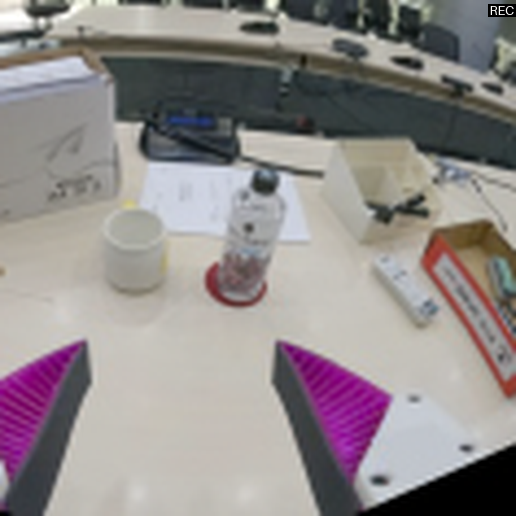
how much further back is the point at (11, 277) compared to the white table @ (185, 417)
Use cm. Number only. 6
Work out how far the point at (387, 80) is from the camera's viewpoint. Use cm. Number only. 186
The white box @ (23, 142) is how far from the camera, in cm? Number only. 45
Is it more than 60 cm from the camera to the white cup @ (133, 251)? No
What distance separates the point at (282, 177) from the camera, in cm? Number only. 78
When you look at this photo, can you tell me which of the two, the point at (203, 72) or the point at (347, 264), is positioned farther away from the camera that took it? point at (203, 72)
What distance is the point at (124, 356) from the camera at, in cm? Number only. 43
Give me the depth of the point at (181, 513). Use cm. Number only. 32
